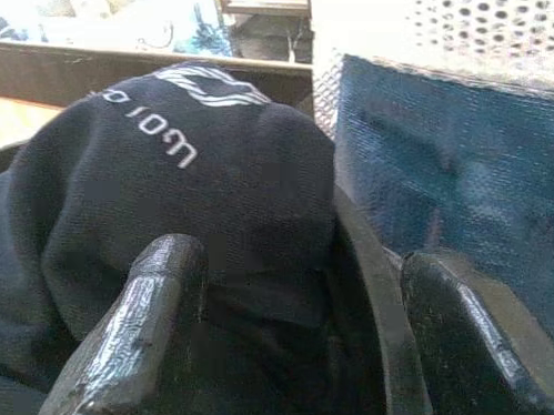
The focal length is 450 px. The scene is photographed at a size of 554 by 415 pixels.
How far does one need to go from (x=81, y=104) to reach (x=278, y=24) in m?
0.39

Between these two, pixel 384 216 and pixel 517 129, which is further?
pixel 384 216

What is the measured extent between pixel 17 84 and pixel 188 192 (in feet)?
2.40

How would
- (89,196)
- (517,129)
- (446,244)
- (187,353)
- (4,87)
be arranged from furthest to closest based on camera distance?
(4,87) → (446,244) → (517,129) → (89,196) → (187,353)

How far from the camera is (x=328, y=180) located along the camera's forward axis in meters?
0.14

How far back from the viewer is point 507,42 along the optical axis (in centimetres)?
21.3

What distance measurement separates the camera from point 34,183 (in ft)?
0.43

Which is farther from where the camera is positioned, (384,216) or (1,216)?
(384,216)

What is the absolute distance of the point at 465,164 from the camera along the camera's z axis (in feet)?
0.92

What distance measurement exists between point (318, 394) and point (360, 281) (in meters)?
0.04

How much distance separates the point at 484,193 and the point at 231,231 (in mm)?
204

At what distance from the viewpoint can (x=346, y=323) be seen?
16.3 centimetres

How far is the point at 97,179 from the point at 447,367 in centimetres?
10.0

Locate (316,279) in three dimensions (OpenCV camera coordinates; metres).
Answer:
(0.014, 0.025, 0.160)

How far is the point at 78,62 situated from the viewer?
23.37 inches

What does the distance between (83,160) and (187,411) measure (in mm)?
83

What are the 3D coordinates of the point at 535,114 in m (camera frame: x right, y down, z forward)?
(0.129, -0.046, 0.231)

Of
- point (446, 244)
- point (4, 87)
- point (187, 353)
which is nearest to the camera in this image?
point (187, 353)

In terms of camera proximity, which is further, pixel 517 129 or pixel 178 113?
pixel 517 129

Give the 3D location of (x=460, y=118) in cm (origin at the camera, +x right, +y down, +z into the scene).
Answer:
(10.4, -5.1, 26.2)

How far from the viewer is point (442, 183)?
0.30 metres

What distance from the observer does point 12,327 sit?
0.371ft

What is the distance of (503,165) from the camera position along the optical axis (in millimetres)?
265
